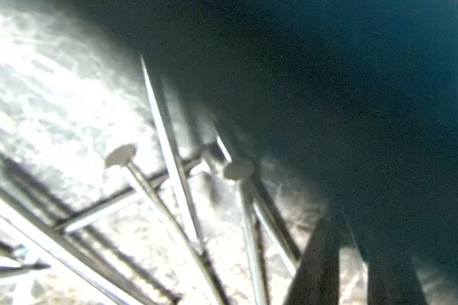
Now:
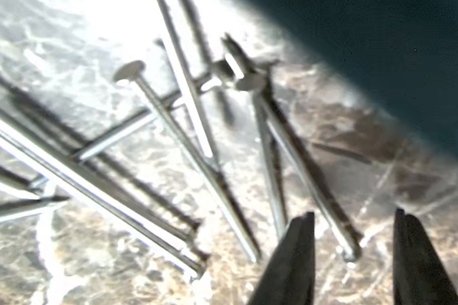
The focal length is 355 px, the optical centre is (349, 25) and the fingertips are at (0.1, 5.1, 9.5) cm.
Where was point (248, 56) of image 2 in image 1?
[239, 139]
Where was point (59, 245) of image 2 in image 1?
out of view
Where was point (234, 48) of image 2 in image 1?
[225, 131]
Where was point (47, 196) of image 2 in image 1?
[28, 264]
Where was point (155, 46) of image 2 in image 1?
[146, 126]
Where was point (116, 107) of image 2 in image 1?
[105, 182]
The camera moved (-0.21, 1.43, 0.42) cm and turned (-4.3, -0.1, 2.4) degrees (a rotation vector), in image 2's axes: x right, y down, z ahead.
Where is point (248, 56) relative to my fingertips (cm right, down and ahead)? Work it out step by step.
In image 1: (239, 139)
Lens distortion: small, but non-square pixels can throw off triangulation
Depth ~ 8.7 cm
Right of the camera = (x - centre x) * depth / focal length = (248 - 349) * 8.7 / 355 = -2.5 cm
Down from the camera = (y - centre y) * depth / focal length = (56 - 25) * 8.7 / 355 = 0.8 cm
From the fingertips = (right, down, depth) - fingertips = (-2.5, 0.8, 8.7) - (0.1, 5.1, 9.5) = (-2.6, -4.3, -0.8) cm
Between the fingers? no
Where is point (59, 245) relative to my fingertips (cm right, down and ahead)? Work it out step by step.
In image 1: out of view, so can't triangulate
Depth ~ 11.5 cm
Right of the camera ~ -9.5 cm
Down from the camera ~ 6.7 cm
From the fingertips = (right, down, depth) - fingertips = (-9.5, 6.7, 11.5) - (0.1, 5.1, 9.5) = (-9.6, 1.6, 2.0) cm
Between the fingers? no
